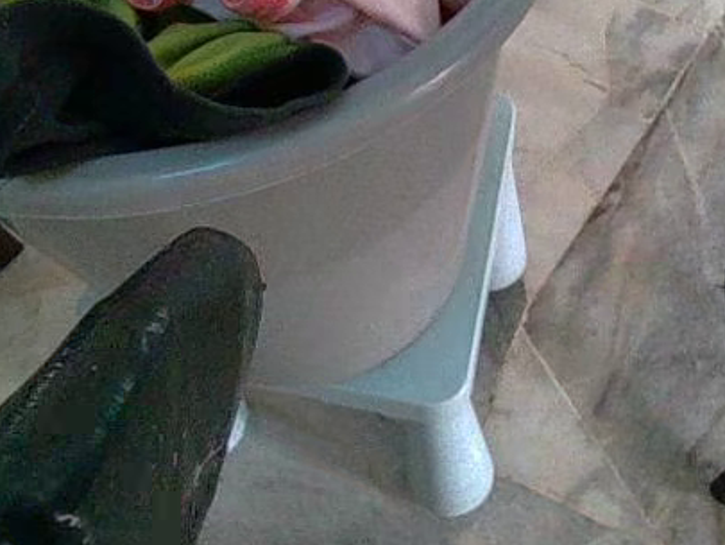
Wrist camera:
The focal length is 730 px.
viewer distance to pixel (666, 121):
864 mm
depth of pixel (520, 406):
735 mm
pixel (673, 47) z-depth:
911 mm
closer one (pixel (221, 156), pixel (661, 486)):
pixel (221, 156)
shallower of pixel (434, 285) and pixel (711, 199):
pixel (434, 285)
